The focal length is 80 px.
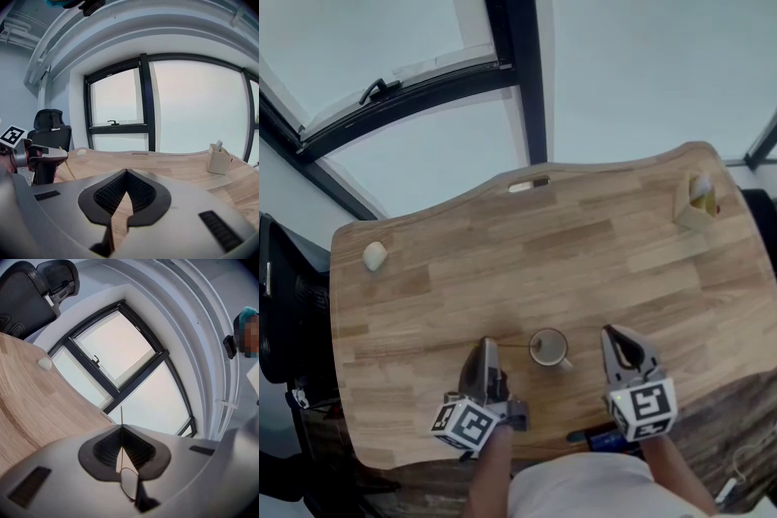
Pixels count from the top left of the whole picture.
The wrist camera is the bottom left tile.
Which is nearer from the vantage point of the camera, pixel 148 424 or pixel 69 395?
pixel 69 395

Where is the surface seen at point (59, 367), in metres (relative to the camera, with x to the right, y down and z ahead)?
(-0.737, -0.229, 0.606)

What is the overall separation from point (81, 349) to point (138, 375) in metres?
0.681

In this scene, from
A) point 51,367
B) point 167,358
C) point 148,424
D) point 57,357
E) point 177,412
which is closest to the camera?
point 51,367

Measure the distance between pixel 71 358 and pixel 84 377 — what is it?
0.830ft

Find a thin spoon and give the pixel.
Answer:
[129,483]

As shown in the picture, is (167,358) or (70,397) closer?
(70,397)

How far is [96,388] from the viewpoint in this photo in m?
0.782

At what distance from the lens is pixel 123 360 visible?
842 mm

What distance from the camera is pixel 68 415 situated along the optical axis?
0.206 m

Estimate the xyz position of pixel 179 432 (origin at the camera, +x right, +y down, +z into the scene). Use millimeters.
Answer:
(1098, 947, 1396)

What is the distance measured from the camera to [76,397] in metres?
0.352

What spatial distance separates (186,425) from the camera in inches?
56.31

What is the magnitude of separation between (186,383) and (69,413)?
1420 millimetres

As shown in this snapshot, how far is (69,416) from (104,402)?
2.053ft

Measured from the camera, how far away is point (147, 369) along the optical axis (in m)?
0.856

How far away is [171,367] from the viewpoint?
102.5cm

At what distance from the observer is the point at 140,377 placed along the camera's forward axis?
0.839 meters
